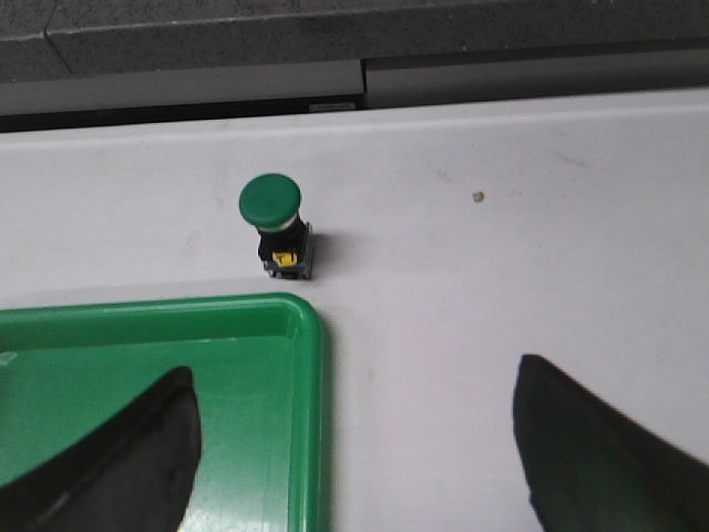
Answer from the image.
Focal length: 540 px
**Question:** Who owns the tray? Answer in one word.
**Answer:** Unknown

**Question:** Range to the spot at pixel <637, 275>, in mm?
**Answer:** 364 millimetres

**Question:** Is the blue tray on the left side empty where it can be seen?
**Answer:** The tray on the left is green, not blue, and it looks empty where it can be seen.

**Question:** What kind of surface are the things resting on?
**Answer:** They are on a plain, whitish flat surface with a few small marks.

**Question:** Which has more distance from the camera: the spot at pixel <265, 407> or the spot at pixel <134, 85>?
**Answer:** the spot at pixel <134, 85>

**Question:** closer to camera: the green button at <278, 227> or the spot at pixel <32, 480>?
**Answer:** the spot at pixel <32, 480>

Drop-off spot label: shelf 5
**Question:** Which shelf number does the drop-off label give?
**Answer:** Shelf 5

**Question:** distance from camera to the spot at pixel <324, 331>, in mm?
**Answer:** 362 millimetres

